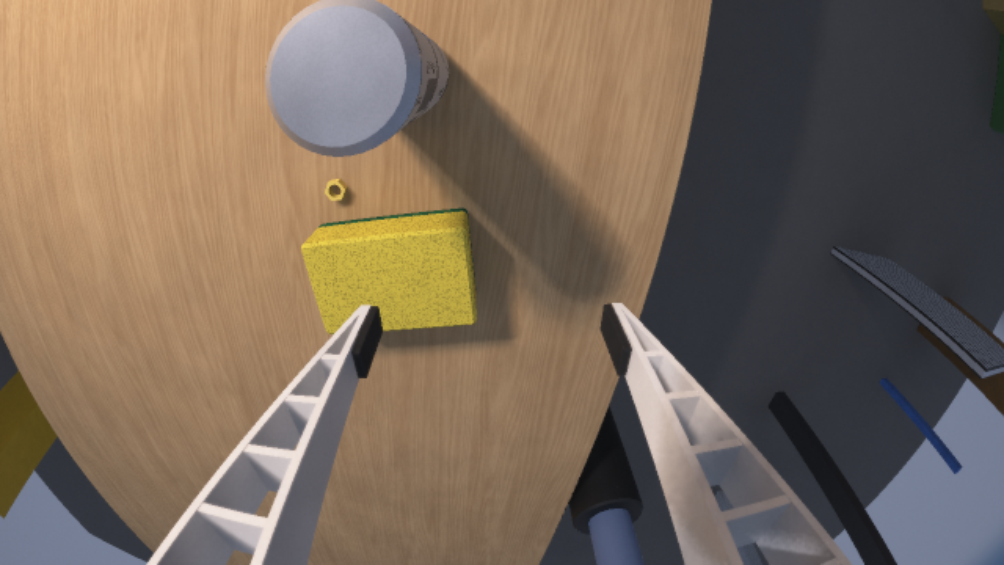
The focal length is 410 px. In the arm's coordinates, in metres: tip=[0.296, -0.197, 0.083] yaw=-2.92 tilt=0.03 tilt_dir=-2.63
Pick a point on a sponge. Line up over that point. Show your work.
Sponge: at (394, 269)
Spot straight below the gripper: (482, 172)
Error right in the image ≈ -0.055 m
Error up in the image ≈ -0.048 m
Image right, in the arm's axes = (cos(yaw), sin(yaw)) = (cos(-2.92), sin(-2.92)) = (-0.976, -0.220)
Image up, in the arm's axes = (-sin(yaw), cos(yaw)) = (0.220, -0.976)
Move = error right × image right + error up × image up = -0.055 × (-0.976, -0.220) + (-0.048) × (0.220, -0.976) = (0.043, 0.059) m
New position = tip + move = (0.296, -0.197) + (0.043, 0.059) = (0.339, -0.138) m
Length of the move = √(0.043² + 0.059²) = 0.073 m
Lined up already (within 0.02 m)? 0.073 ≥ 0.02, so no
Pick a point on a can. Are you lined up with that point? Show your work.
Can: at (352, 76)
Spot straight below the gripper: (482, 172)
Error right in the image ≈ -0.041 m
Error up in the image ≈ 0.065 m
Image right, in the arm's axes = (cos(yaw), sin(yaw)) = (cos(-2.92), sin(-2.92)) = (-0.976, -0.220)
Image up, in the arm's axes = (-sin(yaw), cos(yaw)) = (0.220, -0.976)
Move = error right × image right + error up × image up = -0.041 × (-0.976, -0.220) + 0.065 × (0.220, -0.976) = (0.054, -0.054) m
New position = tip + move = (0.296, -0.197) + (0.054, -0.054) = (0.350, -0.251) m
Length of the move = √(0.054² + (-0.054)²) = 0.076 m
Lined up (within 0.02 m)? 0.076 ≥ 0.02, so no
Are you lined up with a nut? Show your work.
Nut: at (330, 190)
Spot straight below the gripper: (482, 172)
Error right in the image ≈ -0.102 m
Error up in the image ≈ -0.006 m
Image right, in the arm's axes = (cos(yaw), sin(yaw)) = (cos(-2.92), sin(-2.92)) = (-0.976, -0.220)
Image up, in the arm's axes = (-sin(yaw), cos(yaw)) = (0.220, -0.976)
Move = error right × image right + error up × image up = -0.102 × (-0.976, -0.220) + (-0.006) × (0.220, -0.976) = (0.098, 0.028) m
New position = tip + move = (0.296, -0.197) + (0.098, 0.028) = (0.394, -0.169) m
Length of the move = √(0.098² + 0.028²) = 0.102 m
Lined up (within 0.02 m)? 0.102 ≥ 0.02, so no
